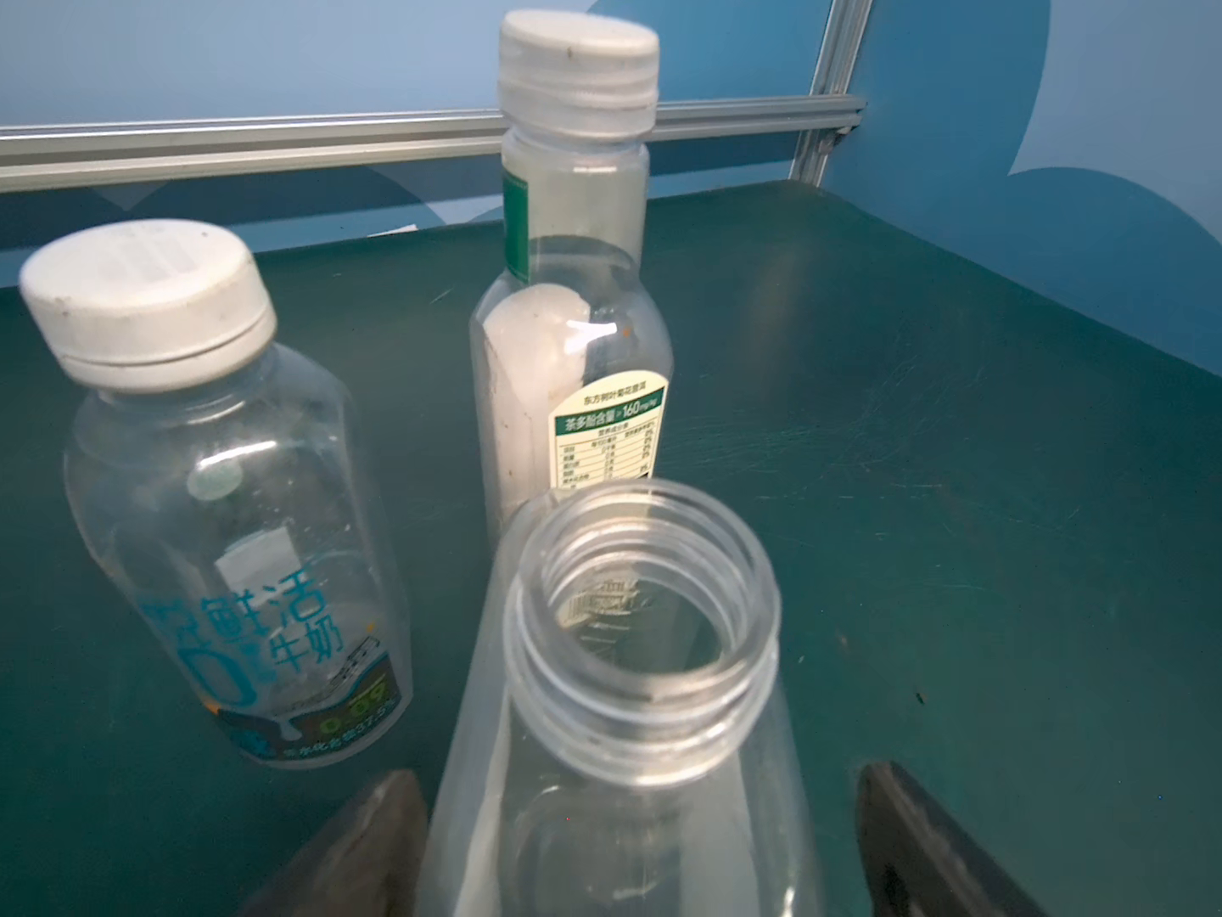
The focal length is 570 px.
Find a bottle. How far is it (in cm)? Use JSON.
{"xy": [224, 504], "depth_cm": 12.5}
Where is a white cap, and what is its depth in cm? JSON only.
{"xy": [145, 295], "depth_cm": 10.7}
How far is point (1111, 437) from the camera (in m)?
0.402
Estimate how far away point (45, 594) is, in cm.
23.1
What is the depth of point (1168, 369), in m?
0.485
